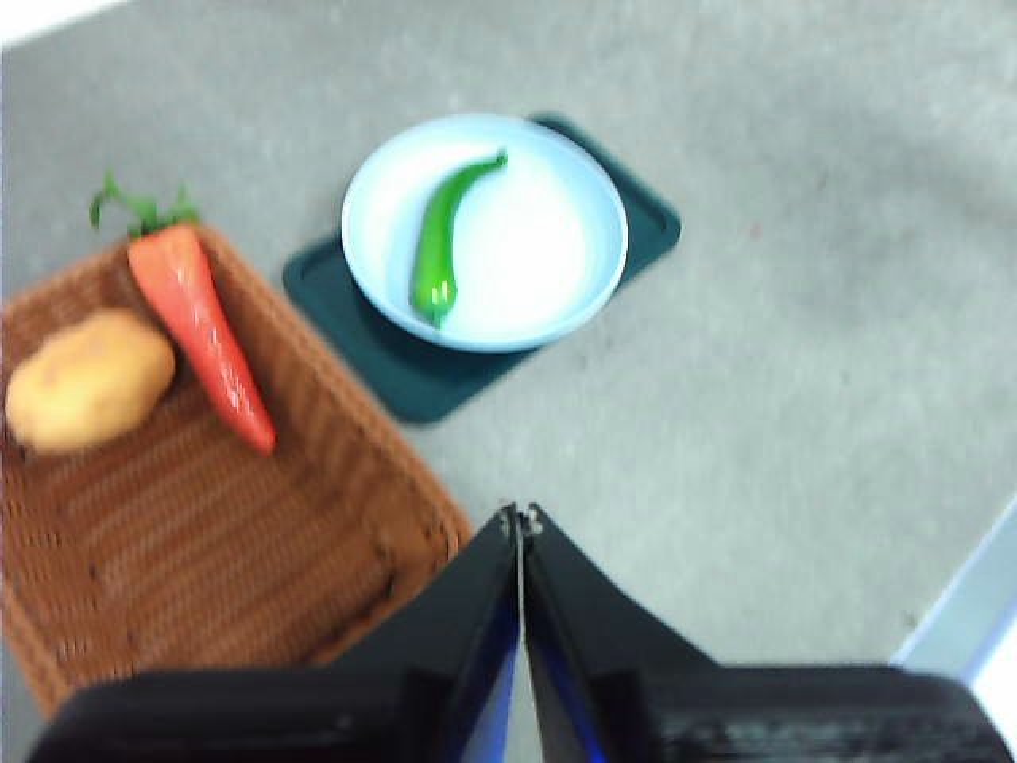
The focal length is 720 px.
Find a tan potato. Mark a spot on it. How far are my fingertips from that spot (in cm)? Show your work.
Where the fingertips would meet: pixel (526, 555), depth ≈ 12.3 cm
Tan potato: pixel (97, 377), depth ≈ 39.3 cm
Forward = object depth − fingertip depth = 39.3 − 12.3 = 27.0 cm
Right of the fingertips ≈ -23.0 cm
Down from the fingertips ≈ -3.2 cm
Total distance = √(forward² + right² + down²) = √(27.0² + (-23.0)² + (-3.2)²) = 35.6 cm
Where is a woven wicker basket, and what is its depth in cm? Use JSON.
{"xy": [167, 547], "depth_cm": 40.6}
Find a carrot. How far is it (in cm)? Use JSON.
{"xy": [167, 261], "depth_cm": 42.1}
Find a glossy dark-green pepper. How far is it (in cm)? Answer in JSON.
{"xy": [433, 286], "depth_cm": 48.8}
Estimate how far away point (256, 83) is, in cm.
61.8
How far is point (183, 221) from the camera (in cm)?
45.2
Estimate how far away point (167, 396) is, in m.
0.45
